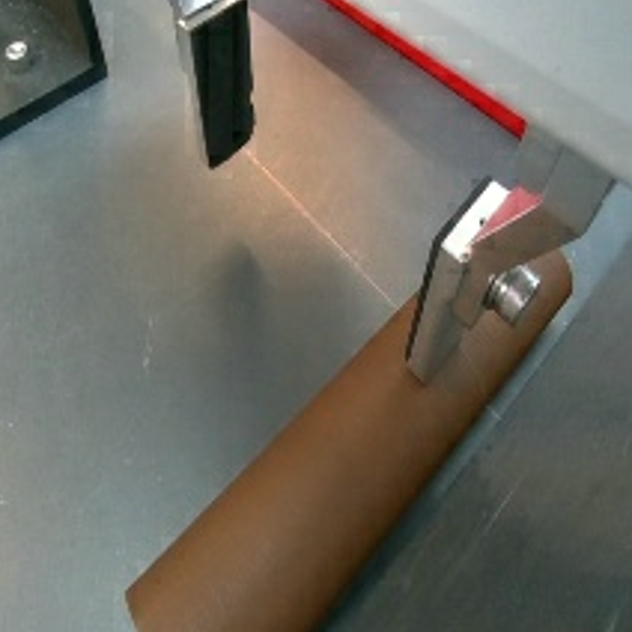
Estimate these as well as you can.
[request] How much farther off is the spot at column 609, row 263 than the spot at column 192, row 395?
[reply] about 0.035 meters
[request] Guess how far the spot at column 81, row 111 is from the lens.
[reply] about 0.211 meters
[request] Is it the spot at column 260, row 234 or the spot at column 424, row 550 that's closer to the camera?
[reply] the spot at column 424, row 550
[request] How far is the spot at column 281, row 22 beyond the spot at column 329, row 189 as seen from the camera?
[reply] about 0.055 meters
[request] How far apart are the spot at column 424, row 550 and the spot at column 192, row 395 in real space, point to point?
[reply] about 0.080 meters
